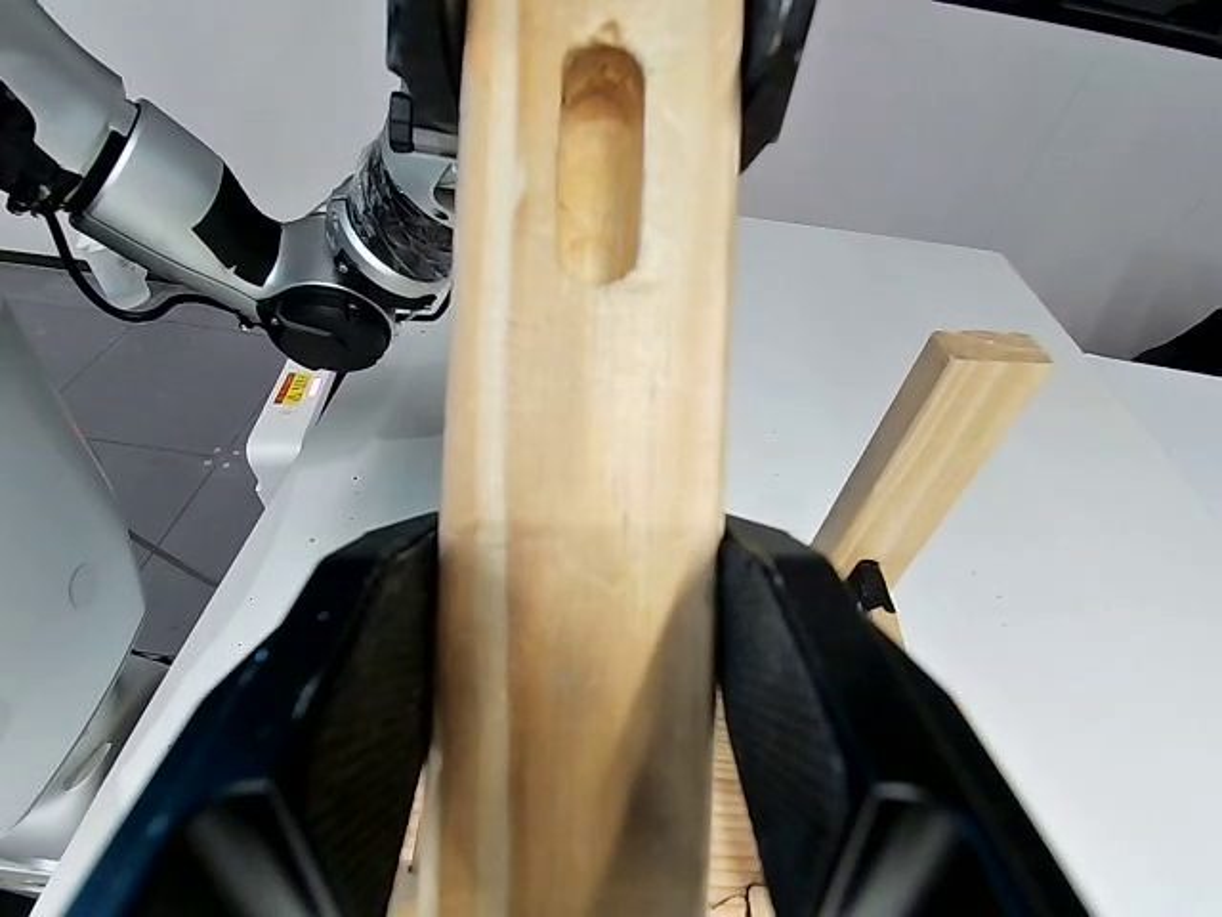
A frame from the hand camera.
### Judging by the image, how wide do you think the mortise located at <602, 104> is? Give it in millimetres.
approximately 12mm

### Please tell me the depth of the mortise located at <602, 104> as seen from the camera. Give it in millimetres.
approximately 85mm

